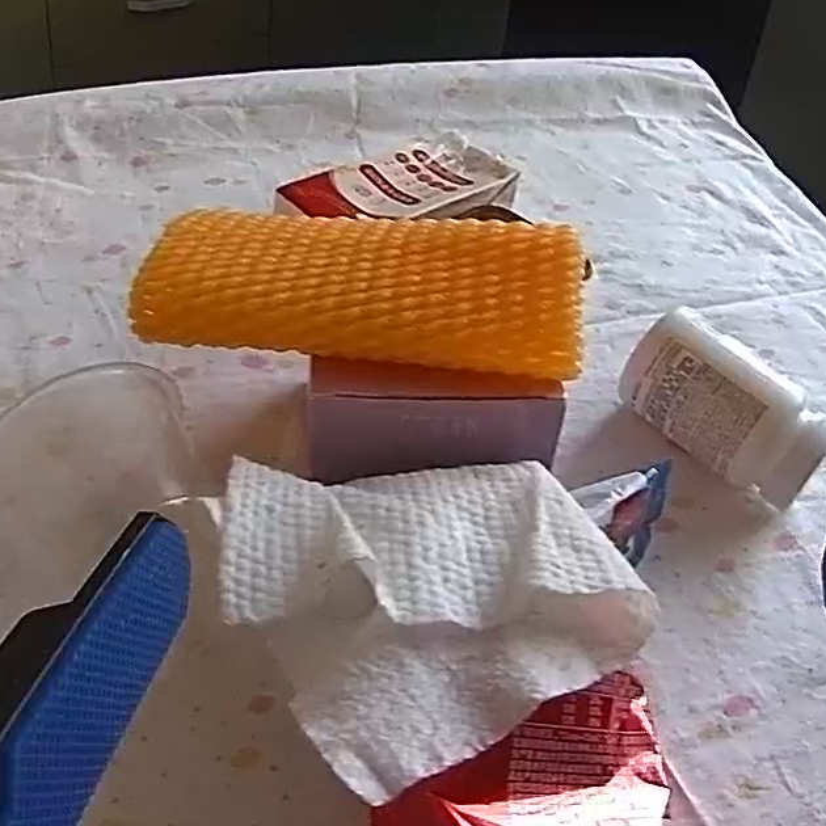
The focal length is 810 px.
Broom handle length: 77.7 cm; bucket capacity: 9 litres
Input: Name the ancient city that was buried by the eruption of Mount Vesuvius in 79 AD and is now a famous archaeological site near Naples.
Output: The city was Pompeii.
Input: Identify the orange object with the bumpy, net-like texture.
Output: It is an orange foam net sleeve, the kind used to cushion fruit or bottles.
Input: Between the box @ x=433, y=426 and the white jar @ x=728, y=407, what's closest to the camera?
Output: The box.
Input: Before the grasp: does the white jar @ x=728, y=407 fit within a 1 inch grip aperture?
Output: No.
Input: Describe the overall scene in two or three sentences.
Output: A table covered with a pale, floral-patterned cloth holds a cluster of household items. Among them are boxes, an orange foam net, a white paper towel, a shiny red packet and a white bottle lying on its side. Dark furniture is visible in the background.
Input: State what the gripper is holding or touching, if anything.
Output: Possibly a white paper towel
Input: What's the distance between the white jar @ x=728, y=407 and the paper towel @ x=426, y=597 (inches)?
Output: 6.0 inches.
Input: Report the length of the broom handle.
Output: 77.7 cm
